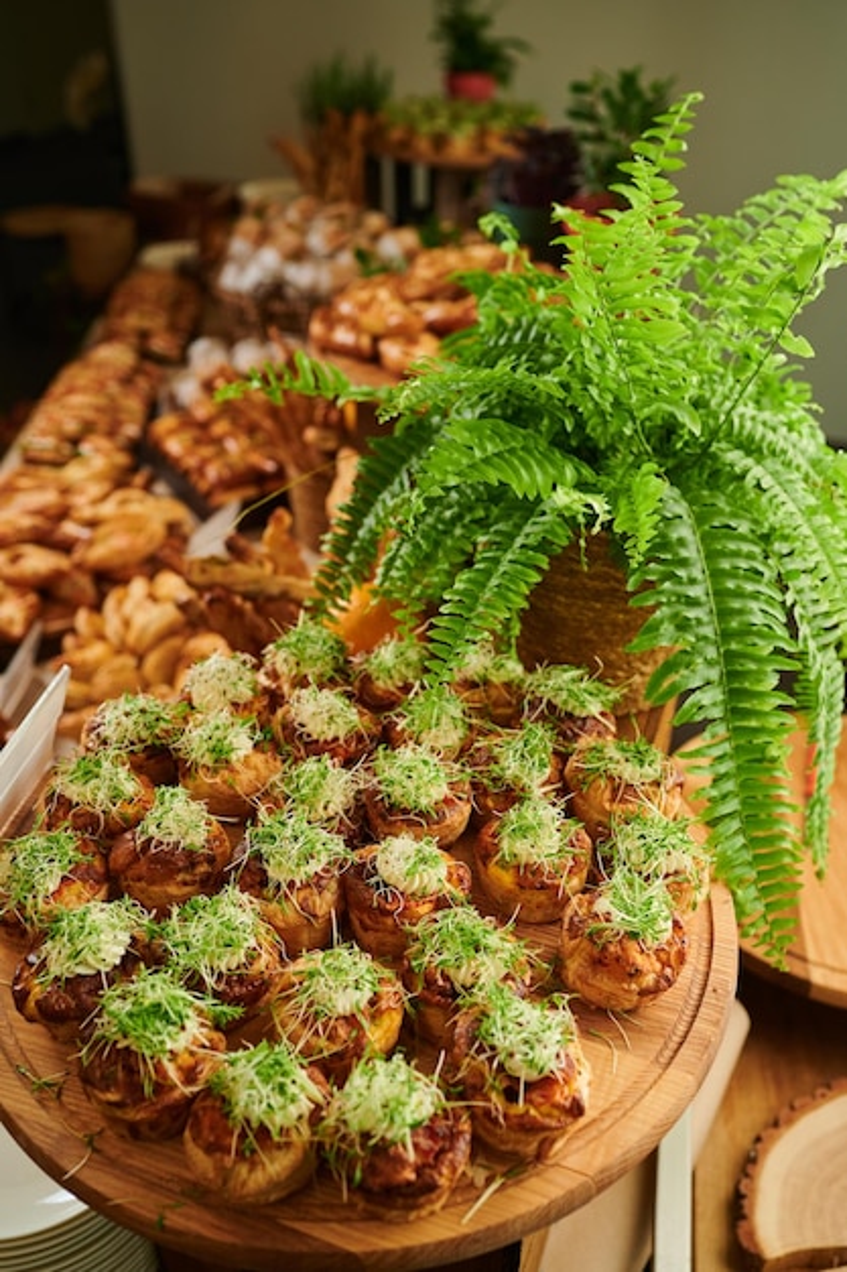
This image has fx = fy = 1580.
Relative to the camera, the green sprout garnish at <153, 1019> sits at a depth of 76 centimetres.
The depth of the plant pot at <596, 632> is 98 centimetres.
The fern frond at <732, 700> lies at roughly 80 centimetres from the camera.
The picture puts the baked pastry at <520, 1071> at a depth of 75 centimetres.
